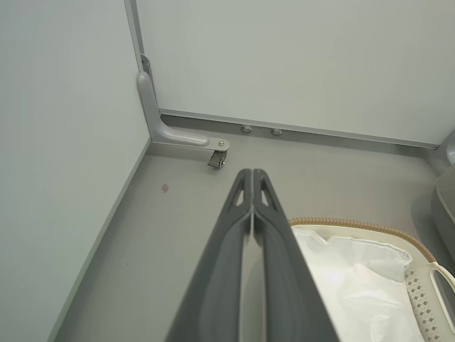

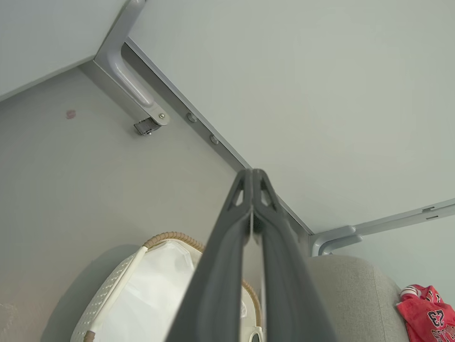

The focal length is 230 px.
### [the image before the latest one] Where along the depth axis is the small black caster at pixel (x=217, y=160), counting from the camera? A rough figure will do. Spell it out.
sixty-three centimetres

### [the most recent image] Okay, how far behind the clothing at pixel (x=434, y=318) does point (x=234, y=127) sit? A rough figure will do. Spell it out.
twenty-five centimetres

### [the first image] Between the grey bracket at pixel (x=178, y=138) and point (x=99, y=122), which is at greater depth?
the grey bracket at pixel (x=178, y=138)

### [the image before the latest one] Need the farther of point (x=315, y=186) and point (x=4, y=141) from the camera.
point (x=315, y=186)

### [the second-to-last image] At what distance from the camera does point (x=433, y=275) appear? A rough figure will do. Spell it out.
thirty-six centimetres

